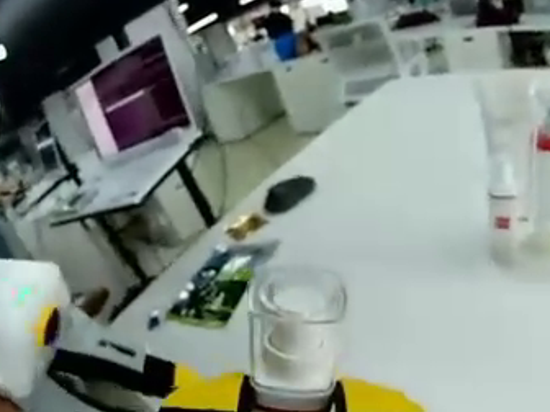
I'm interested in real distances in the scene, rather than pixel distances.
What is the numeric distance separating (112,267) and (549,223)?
1775 millimetres

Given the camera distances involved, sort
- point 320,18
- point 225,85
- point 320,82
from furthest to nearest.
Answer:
point 320,18, point 225,85, point 320,82

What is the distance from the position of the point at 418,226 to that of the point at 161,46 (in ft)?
1.961

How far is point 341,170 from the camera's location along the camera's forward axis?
2.084 feet

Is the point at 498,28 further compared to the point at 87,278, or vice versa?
the point at 498,28

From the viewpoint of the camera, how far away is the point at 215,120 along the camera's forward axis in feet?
11.816

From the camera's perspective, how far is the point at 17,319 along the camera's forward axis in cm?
11.9

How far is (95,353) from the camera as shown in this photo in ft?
0.611

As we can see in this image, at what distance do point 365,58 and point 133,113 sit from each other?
62.31 inches

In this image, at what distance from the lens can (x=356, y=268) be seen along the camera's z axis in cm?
39.4

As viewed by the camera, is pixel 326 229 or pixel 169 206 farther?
pixel 169 206

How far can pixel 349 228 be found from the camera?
46.8 centimetres

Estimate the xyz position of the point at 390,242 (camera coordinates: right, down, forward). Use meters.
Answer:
(0.142, 0.045, 0.410)

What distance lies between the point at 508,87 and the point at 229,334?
1.270 feet

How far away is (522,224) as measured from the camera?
0.303 m

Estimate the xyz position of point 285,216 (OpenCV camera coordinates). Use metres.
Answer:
(0.017, 0.017, 0.562)

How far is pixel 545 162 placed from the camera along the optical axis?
0.792 feet

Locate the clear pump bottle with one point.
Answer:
(295,375)
